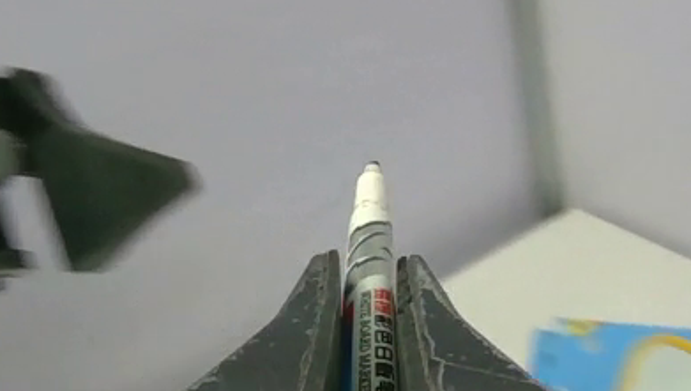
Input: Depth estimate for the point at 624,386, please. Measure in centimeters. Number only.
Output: 45.1
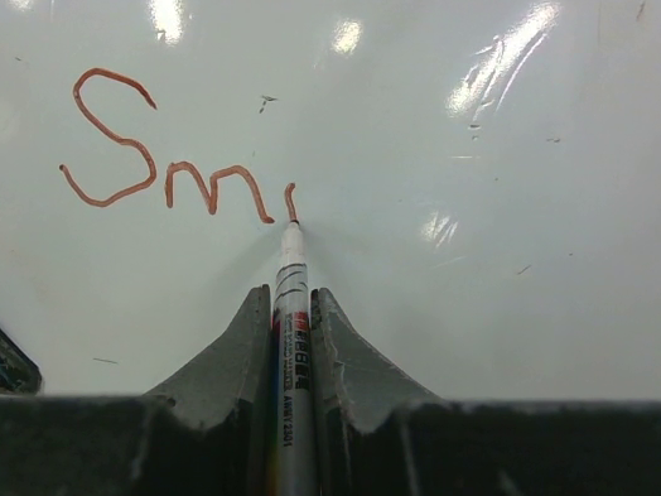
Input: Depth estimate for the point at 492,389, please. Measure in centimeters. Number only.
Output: 22.5
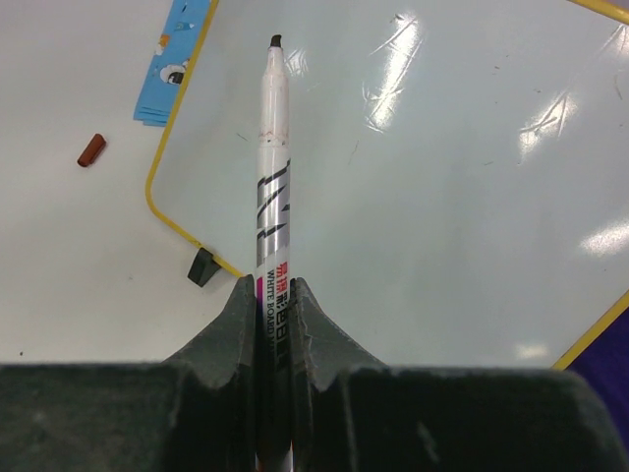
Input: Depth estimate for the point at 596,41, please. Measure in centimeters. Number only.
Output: 24.5
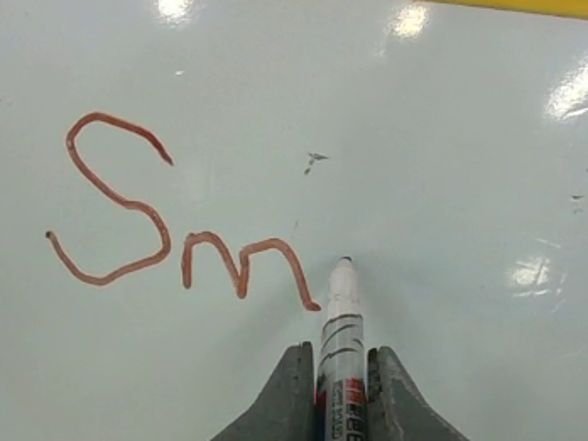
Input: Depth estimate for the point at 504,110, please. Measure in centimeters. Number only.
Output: 19.3
